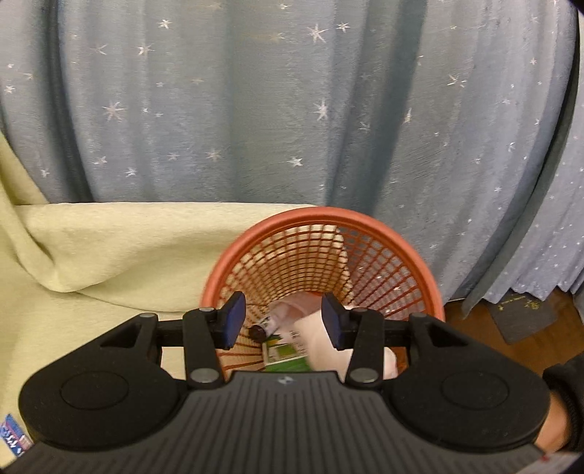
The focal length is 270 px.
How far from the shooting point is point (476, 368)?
0.182 feet

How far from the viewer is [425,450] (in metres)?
0.035

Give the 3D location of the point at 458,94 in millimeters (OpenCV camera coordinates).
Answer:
(298, -249, 360)

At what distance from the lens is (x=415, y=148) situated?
43.4 centimetres

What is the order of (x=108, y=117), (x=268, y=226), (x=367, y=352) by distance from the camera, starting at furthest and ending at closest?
(x=108, y=117) → (x=268, y=226) → (x=367, y=352)

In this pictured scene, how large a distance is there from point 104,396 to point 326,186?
408mm

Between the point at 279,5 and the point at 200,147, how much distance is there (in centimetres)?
25.9

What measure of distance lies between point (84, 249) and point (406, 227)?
0.602 meters

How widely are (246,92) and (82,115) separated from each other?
0.907 ft

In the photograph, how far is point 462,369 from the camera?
56mm

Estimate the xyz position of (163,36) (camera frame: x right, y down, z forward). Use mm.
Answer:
(-179, -292, 289)

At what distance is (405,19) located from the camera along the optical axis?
30.7 centimetres

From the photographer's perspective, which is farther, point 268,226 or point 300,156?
point 300,156

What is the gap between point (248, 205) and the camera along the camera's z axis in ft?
1.147

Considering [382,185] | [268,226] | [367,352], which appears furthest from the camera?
[382,185]

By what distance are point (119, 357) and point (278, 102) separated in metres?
0.361

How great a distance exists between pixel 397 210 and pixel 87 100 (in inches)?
23.73

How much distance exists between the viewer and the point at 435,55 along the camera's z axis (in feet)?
1.052

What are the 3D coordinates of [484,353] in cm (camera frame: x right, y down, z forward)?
(5.9, 3.5, 6.1)

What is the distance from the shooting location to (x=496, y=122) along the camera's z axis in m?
0.410

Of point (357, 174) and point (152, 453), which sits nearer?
point (152, 453)

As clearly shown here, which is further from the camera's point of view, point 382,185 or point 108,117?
point 382,185

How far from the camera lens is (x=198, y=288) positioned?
38.1 cm
